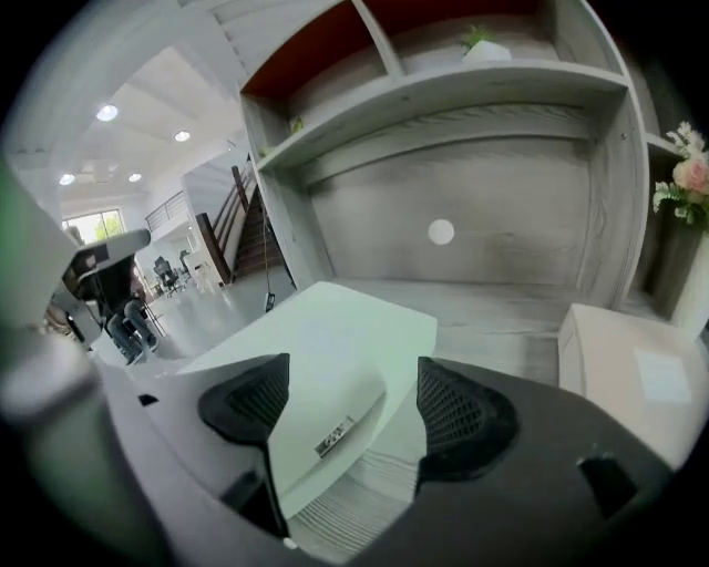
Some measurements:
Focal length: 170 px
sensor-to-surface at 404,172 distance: 28 centimeters
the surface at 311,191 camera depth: 40 centimeters
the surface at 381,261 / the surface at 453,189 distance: 22 centimeters
